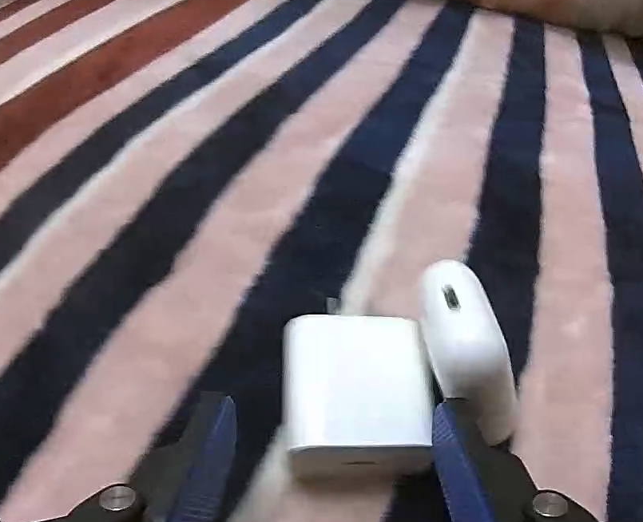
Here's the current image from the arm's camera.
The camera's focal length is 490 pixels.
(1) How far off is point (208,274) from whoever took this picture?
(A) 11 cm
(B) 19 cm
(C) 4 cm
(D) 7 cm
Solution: (B)
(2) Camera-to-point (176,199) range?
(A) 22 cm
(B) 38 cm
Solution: (A)
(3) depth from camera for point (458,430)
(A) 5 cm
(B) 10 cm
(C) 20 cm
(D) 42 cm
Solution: (B)
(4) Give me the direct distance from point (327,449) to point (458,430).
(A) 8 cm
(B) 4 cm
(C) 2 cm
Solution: (B)
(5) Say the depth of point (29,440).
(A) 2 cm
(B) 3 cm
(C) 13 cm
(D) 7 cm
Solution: (C)
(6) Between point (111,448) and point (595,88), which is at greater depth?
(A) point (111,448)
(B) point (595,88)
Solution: (B)
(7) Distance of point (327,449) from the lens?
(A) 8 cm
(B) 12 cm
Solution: (B)
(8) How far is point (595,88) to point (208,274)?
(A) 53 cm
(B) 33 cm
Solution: (B)
